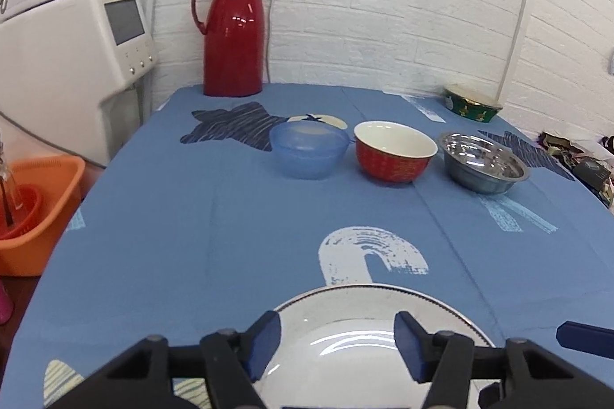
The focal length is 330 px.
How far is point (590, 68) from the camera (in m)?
0.82
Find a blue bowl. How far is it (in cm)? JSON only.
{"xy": [308, 154], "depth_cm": 36.4}
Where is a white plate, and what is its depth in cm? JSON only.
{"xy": [359, 342], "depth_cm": 21.5}
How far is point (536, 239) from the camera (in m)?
0.38
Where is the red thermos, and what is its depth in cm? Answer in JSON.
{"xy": [233, 32], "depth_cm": 55.0}
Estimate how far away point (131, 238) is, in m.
0.28
